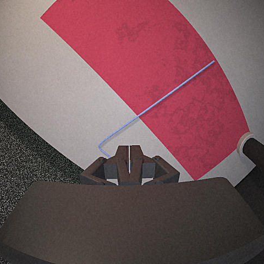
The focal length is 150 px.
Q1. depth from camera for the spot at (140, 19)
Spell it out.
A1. Two hundred sixty-seven millimetres.

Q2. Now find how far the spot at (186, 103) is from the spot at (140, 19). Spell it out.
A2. Two hundred thirty-five millimetres.

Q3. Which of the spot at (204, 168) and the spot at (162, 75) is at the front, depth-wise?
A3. The spot at (162, 75).

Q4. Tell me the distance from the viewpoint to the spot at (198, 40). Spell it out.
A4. Two hundred eighty-four millimetres.

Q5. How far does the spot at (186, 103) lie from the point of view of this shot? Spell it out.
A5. Three hundred forty-six millimetres.

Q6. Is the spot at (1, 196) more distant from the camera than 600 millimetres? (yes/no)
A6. No.

